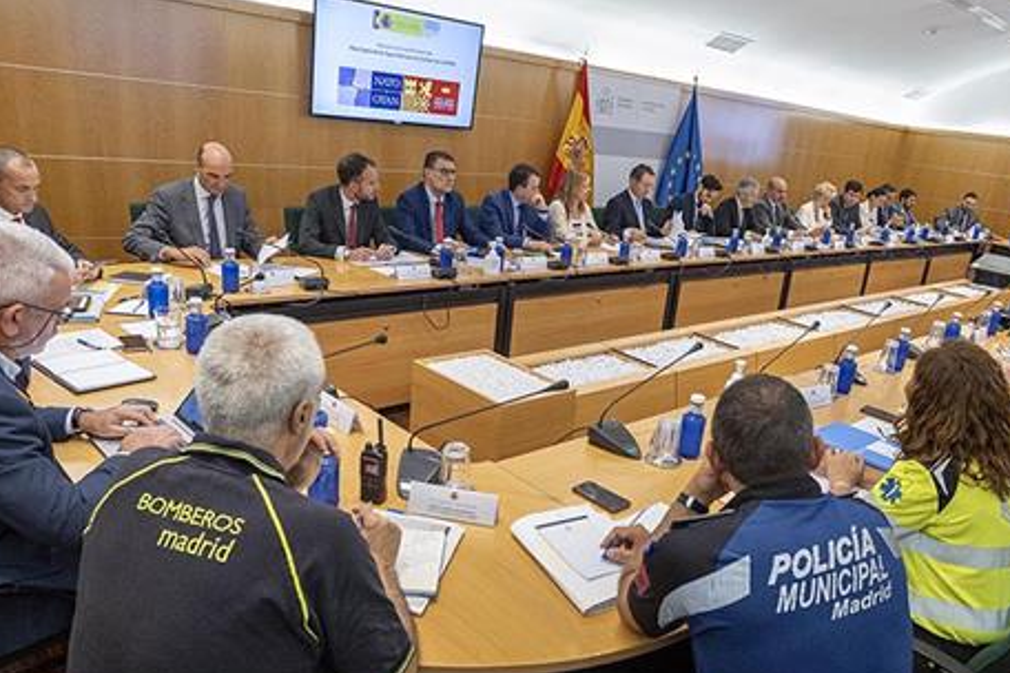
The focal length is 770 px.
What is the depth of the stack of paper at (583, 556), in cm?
173.3
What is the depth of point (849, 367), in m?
3.10
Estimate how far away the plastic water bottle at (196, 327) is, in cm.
263.1
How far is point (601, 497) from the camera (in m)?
2.00
